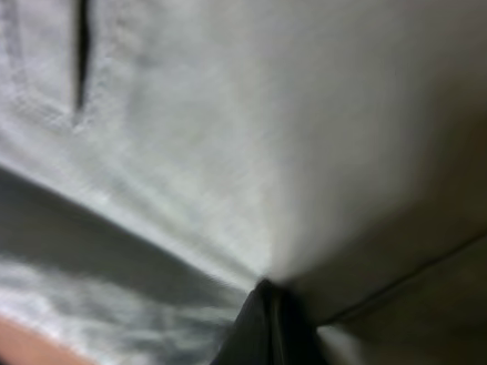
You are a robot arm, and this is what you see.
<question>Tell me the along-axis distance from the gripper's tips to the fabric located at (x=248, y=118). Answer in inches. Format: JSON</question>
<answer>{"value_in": 0.4}</answer>
